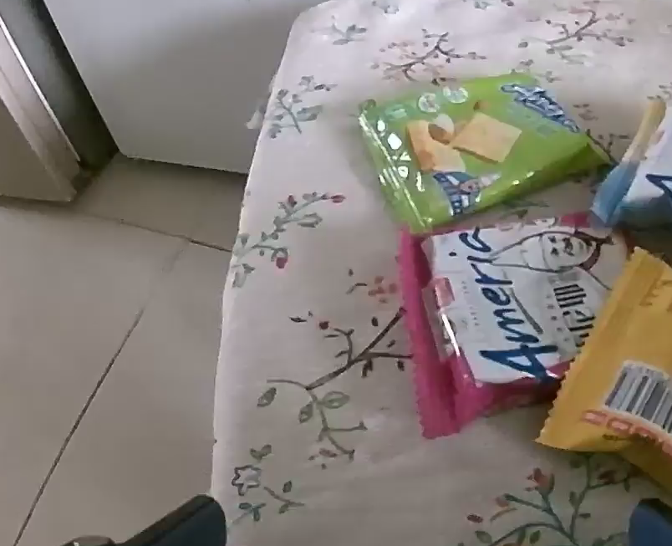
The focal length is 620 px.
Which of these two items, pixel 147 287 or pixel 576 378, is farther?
pixel 147 287

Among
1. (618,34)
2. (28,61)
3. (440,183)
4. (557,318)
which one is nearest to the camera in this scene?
(557,318)

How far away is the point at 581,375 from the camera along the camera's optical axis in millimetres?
147

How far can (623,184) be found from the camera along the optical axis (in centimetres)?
18.2

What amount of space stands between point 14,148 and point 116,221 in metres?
0.153

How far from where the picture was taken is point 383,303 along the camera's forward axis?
201 mm

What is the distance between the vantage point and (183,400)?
53.3cm

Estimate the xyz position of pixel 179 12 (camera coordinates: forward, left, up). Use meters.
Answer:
(0.483, 0.136, 0.221)

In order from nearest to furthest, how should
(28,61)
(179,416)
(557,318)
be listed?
(557,318) < (179,416) < (28,61)

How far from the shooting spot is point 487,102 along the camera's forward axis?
23.7 cm

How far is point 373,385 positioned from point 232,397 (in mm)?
44

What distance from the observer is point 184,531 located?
0.359 feet

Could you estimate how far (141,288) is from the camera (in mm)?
617

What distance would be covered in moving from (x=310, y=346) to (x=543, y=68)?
0.582 feet

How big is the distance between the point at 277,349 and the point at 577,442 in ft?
0.322

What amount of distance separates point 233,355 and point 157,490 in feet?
1.132

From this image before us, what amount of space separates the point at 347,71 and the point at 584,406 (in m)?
0.208

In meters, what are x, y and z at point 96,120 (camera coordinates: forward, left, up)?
(0.689, 0.286, 0.185)

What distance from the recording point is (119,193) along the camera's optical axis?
708mm

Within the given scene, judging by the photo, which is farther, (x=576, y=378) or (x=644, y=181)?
(x=644, y=181)

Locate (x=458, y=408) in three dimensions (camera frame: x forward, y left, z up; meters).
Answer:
(0.163, -0.033, -0.036)

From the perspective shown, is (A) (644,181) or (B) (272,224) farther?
(B) (272,224)

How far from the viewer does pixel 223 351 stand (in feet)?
0.675
